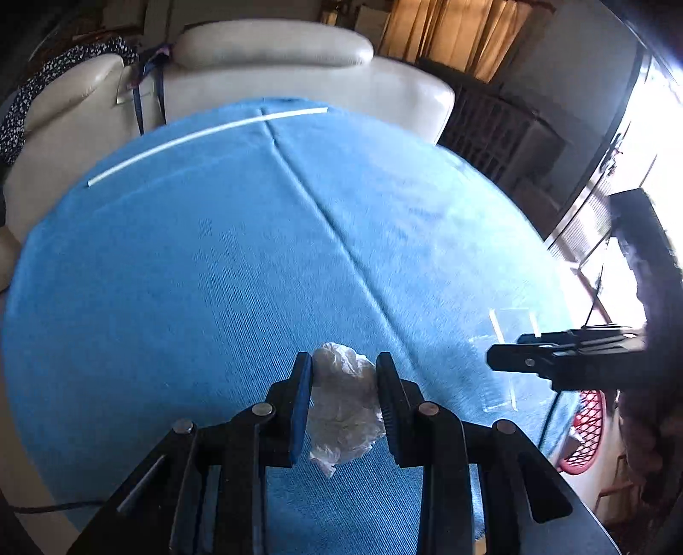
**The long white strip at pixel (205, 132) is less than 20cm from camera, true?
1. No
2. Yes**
1

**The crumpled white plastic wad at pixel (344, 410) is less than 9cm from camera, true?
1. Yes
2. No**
2

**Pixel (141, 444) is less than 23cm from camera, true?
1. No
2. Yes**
2

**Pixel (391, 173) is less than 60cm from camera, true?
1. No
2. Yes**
2

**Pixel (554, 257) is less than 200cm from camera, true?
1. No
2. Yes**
2

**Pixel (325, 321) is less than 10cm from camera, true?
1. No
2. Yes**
1

